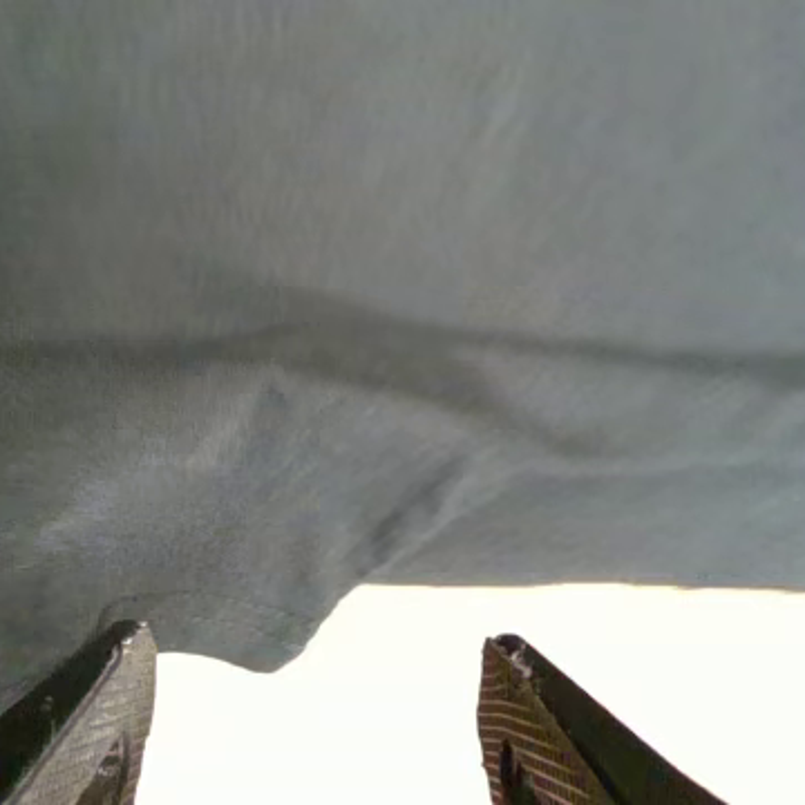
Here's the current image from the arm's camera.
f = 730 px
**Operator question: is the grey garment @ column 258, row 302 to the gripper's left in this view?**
yes

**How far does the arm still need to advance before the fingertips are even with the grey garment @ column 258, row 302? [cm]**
9.7 cm

